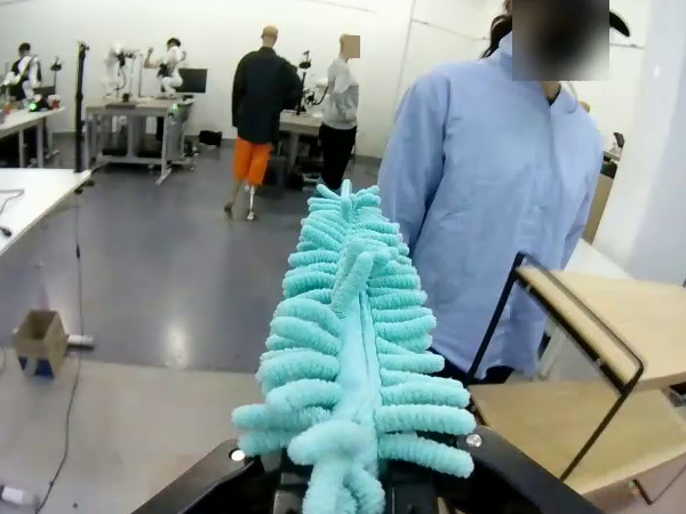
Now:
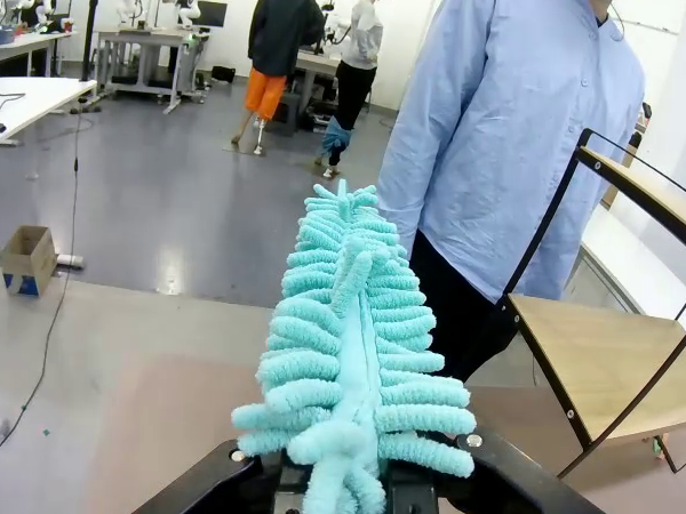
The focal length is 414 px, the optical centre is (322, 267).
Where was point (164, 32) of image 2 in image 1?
[148, 104]
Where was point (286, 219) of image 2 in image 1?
hidden
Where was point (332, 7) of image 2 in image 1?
[308, 64]
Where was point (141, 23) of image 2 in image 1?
[125, 95]
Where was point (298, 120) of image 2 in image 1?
[287, 181]
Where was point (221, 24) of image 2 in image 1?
[203, 90]
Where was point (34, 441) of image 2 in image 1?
out of view
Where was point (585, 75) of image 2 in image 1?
[539, 159]
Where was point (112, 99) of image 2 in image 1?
[104, 172]
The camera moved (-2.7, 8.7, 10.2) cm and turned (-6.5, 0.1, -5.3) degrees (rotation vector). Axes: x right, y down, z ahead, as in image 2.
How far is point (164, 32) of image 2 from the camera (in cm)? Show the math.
Same point in image 1: (148, 104)
Lens distortion: too large to triangulate
Depth by eye ≈ 369.5 cm
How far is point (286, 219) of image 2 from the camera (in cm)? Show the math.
Same point in image 1: hidden, so can't triangulate
Depth by eye ≈ 264.0 cm
